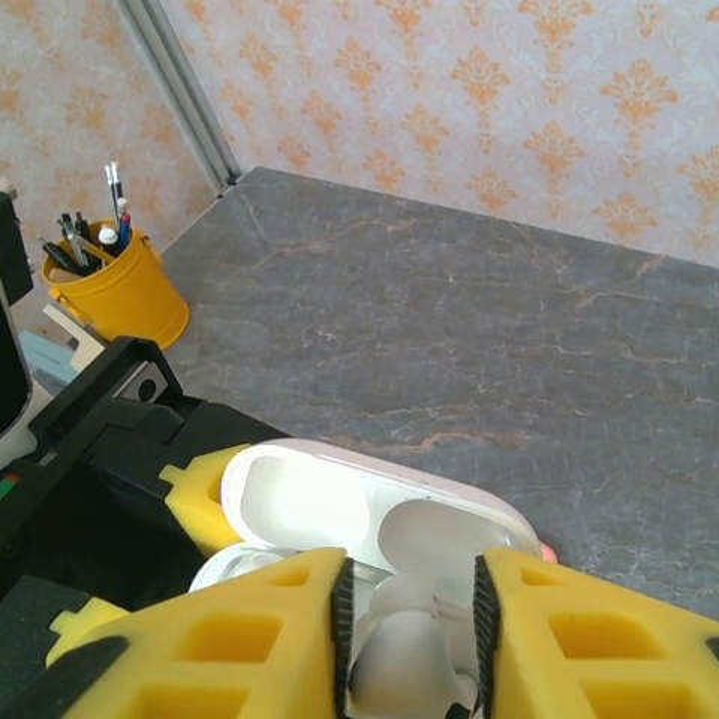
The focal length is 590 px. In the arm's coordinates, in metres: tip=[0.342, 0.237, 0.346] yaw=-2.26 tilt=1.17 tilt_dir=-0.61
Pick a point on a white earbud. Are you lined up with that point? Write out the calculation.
White earbud: pixel (405, 637)
Going straight down, the gripper lands at: (420, 584)
Offset right in the picture ≈ -0.002 m
Offset up in the picture ≈ -0.008 m
Picture right, in the arm's axes = (cos(yaw), sin(yaw)) = (cos(-2.26), sin(-2.26)) = (-0.636, -0.772)
Picture up, in the arm's axes = (-sin(yaw), cos(yaw)) = (0.772, -0.636)
Move = offset right * picture right + offset up * picture up = -0.002 * (-0.636, -0.772) + (-0.008) * (0.772, -0.636) = (-0.005, 0.007) m
Goal = tip + move = (0.342, 0.237) + (-0.005, 0.007) = (0.337, 0.244) m
Distance to move = sqrt((-0.005)^2 + 0.007^2) = 0.009 m
Lined up (within 0.02 m)? 0.009 < 0.02, so yes
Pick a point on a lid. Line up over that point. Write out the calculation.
Lid: pixel (310, 496)
Going straight down, the gripper lands at: (420, 584)
Offset right in the picture ≈ -0.022 m
Offset up in the picture ≈ 0.019 m
Picture right, in the arm's axes = (cos(yaw), sin(yaw)) = (cos(-2.26), sin(-2.26)) = (-0.636, -0.772)
Picture up, in the arm's axes = (-sin(yaw), cos(yaw)) = (0.772, -0.636)
Move = offset right * picture right + offset up * picture up = -0.022 * (-0.636, -0.772) + 0.019 * (0.772, -0.636) = (0.029, 0.005) m
Goal = tip + move = (0.342, 0.237) + (0.029, 0.005) = (0.371, 0.242) m
Distance to move = sqrt(0.029^2 + 0.005^2) = 0.029 m
Already lined up (within 0.02 m)? 0.029 >= 0.02, so no
